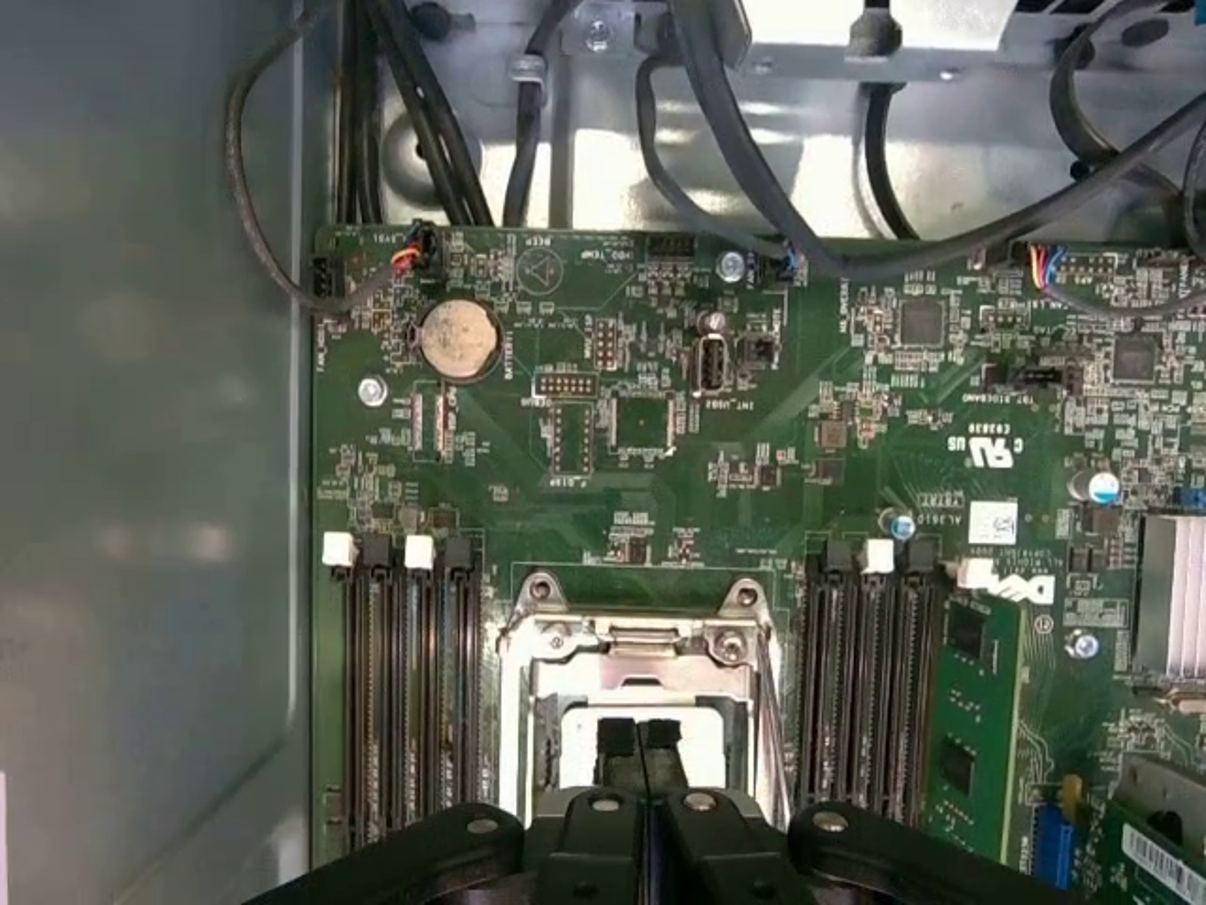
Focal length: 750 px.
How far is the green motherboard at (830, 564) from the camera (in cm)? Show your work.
Real size ≈ 21.9 cm
Opposite edges: (315, 548), (1138, 575)
Size in pixels = √((1138 − 315)² + (575 − 548)²) = 823 px
Depth = focal length × real size ÷ size in pixels = 750 × 21.9 ÷ 823 = 20.0 cm
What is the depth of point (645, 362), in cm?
20.0
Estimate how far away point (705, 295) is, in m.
0.199
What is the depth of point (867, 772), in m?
0.203
